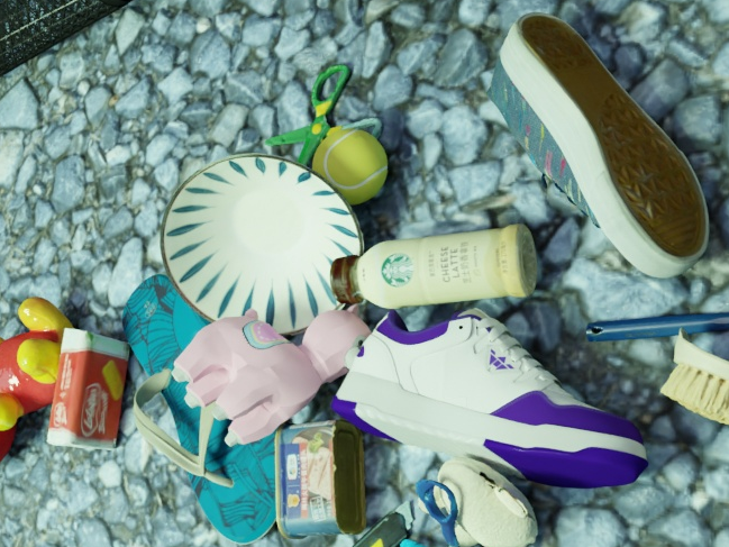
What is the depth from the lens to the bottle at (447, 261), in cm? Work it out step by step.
Edge pixels: (331, 278), (537, 258)
Physical size parallel to the image plane ≈ 16.7 cm
Apparent size = √((537 − 331)² + (278 − 258)²) = 207 px
Focal length ≈ 1030 px
Depth = focal length × physical size / apparent size = 1030 × 16.7 / 207 = 83.1 cm
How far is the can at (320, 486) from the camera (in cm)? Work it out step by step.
Edge pixels: (324, 421), (324, 535)
Physical size parallel to the image plane ≈ 9.6 cm
Apparent size = 535 − 421 = 114 px
Depth = focal length × physical size / apparent size = 1030 × 9.6 / 114 = 86.7 cm
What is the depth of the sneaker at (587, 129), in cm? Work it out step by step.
Edge pixels: (505, 37), (699, 258)
Physical size parallel to the image plane ≈ 22.2 cm
Apparent size = √((699 − 505)² + (258 − 37)²) = 294 px
Depth = focal length × physical size / apparent size = 1030 × 22.2 / 294 = 77.8 cm
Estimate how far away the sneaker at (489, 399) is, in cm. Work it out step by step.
Edge pixels: (345, 361), (645, 449)
Physical size parallel to the image plane ≈ 23.7 cm
Apparent size = √((645 − 345)² + (449 − 361)²) = 313 px
Depth = focal length × physical size / apparent size = 1030 × 23.7 / 313 = 78.0 cm
